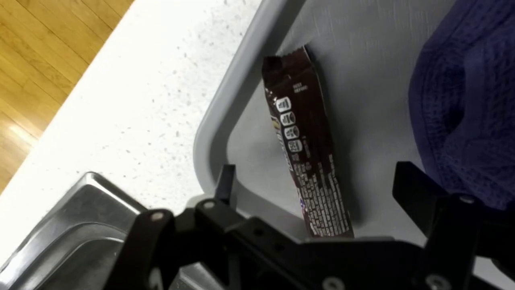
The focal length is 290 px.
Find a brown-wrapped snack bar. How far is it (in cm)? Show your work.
Pixel: (307, 149)
Edges: (283, 152), (332, 141)
Span in pixels = √((332 - 283)² + (152 - 141)²) = 50 px
Physical span ≈ 3.0 cm
Distance from the camera = focal length · physical span / span in pixels = 290 · 3.0 / 50 = 17.4 cm
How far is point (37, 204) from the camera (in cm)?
25.9
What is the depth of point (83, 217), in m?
0.254
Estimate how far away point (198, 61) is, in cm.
18.9
